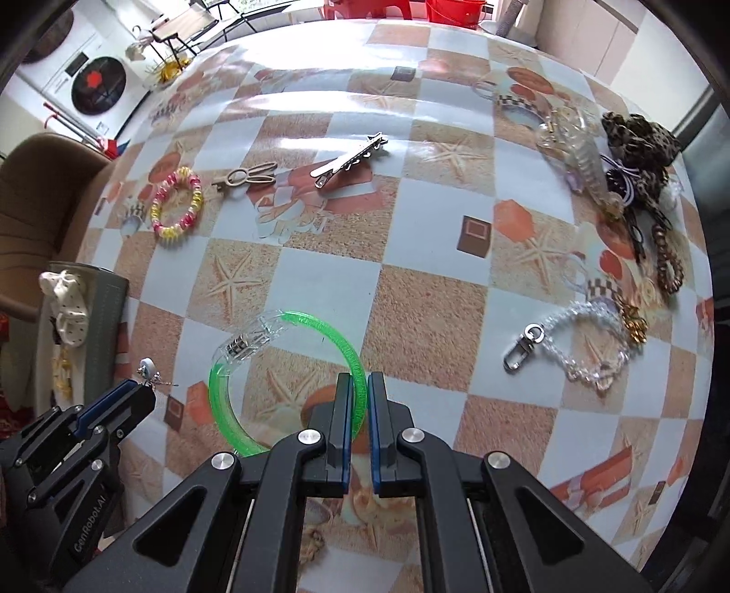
**Along the viewing direction, how far away is the point at [243, 439]? Tell me briefly.**
12.4 cm from the camera.

**Along the viewing direction, how far away is the point at [284, 182]? Tell me briefly.**
18.9 cm from the camera.

**Along the viewing direction, how far away is the point at [361, 96]? Tell me briefly.**
19.4 cm from the camera.

**Along the viewing direction, how far away is the point at [140, 167]? Tell me briefly.**
23.0 cm from the camera.

**Along the viewing direction, how far away is the point at [271, 462]? Tell me briefly.**
6.3 cm from the camera.

